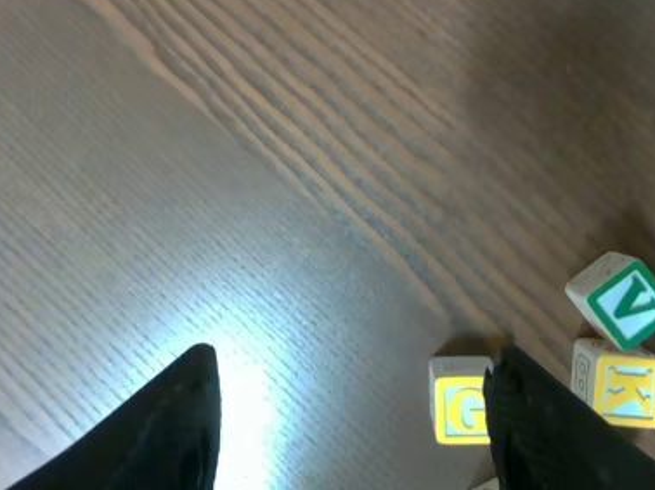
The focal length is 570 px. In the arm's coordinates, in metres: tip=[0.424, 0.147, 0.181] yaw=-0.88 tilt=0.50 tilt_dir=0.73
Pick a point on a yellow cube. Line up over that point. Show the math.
Yellow cube: pixel (616, 376)
Spot straight below the gripper: (354, 261)
Gap right in the picture ~ 0.115 m
Gap up in the picture ~ -0.046 m
Picture right, in the arm's axes = (cos(yaw), sin(yaw)) = (cos(-0.88), sin(-0.88)) = (0.637, -0.771)
Picture up, in the arm's axes = (-sin(yaw), cos(yaw)) = (0.771, 0.637)
Move = gap right * picture right + gap up * picture up = 0.115 * (0.637, -0.771) + (-0.046) * (0.771, 0.637) = (0.038, -0.118) m
New position = tip + move = (0.424, 0.147) + (0.038, -0.118) = (0.462, 0.029) m
Distance to move = sqrt(0.038**2 + (-0.118)**2) = 0.124 m
Already lined up (within 0.02 m)? 0.124 >= 0.02, so no
